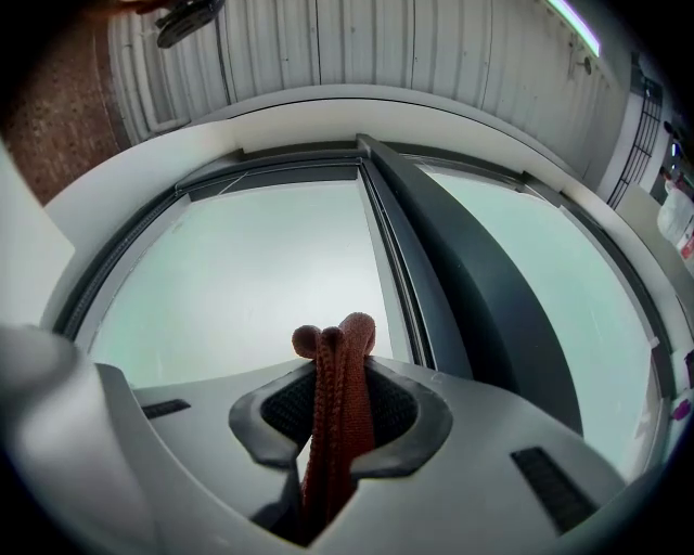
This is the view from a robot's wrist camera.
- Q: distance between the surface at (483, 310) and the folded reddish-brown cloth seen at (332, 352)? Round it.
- 12cm.
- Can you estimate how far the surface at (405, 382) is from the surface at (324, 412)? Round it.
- 5cm.
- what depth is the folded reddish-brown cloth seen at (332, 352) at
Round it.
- 9cm.
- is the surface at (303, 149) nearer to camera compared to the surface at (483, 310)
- No.
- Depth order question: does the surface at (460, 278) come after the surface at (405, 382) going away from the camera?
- Yes.
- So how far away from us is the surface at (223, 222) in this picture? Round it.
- 41cm.
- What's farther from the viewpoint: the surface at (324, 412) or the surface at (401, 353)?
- The surface at (401, 353).
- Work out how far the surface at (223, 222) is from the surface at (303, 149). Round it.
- 96cm.
